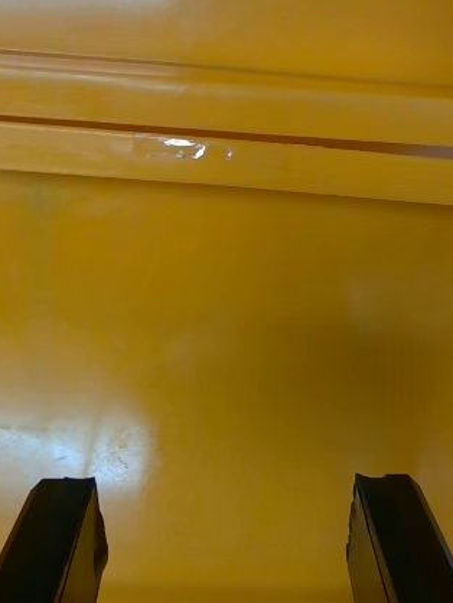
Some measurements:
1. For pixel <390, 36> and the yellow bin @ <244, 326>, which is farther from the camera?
The yellow bin @ <244, 326>, by depth.
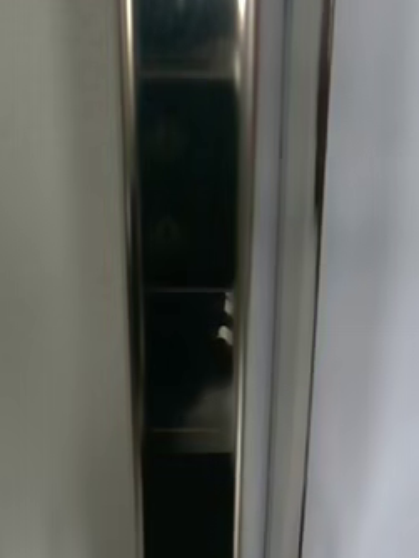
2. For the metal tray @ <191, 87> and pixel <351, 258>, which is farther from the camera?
Pixel <351, 258>, by depth.
